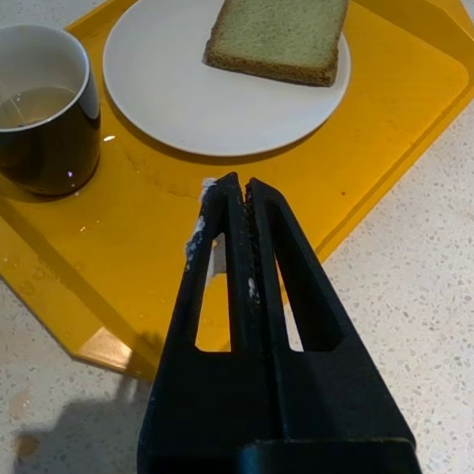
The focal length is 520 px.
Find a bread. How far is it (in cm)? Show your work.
Position in the image: (274, 40)
Edges: (225, 1), (343, 22)
Apparent size = √((343 − 225)² + (22 − 1)²) = 120 px
Physical size ≈ 9.9 cm
Depth = focal length × physical size ÷ apparent size = 520 × 9.9 ÷ 120 = 42.9 cm
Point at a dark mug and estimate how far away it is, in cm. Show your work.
Position in the image: (20, 100)
Edges: (2, 27), (46, 194)
Apparent size = √((46 − 2)² + (194 − 27)²) = 173 px
Physical size ≈ 11.1 cm
Depth = focal length × physical size ÷ apparent size = 520 × 11.1 ÷ 173 = 33.4 cm
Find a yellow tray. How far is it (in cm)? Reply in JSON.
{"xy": [84, 250], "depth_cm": 35.9}
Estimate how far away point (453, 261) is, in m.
0.354
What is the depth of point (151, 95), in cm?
41.2
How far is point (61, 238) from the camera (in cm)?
36.4
